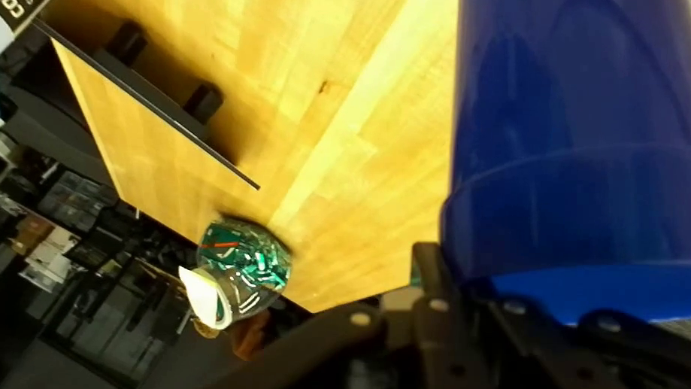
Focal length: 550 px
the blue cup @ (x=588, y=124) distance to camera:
13 cm.
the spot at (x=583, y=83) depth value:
13 cm.
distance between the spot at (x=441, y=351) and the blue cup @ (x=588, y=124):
6 cm.
